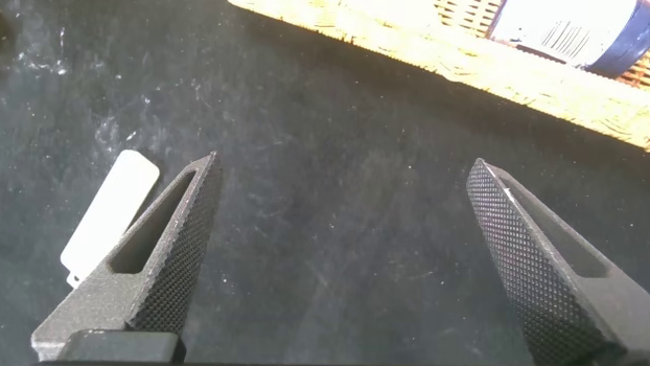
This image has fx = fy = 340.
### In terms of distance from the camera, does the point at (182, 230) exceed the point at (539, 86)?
no

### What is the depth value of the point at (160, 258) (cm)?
8.5 centimetres

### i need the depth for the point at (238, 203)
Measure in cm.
28.9 centimetres

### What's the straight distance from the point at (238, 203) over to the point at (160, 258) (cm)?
20.7 centimetres

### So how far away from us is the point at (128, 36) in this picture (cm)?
30.9 centimetres

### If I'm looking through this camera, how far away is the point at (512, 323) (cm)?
25.1 centimetres

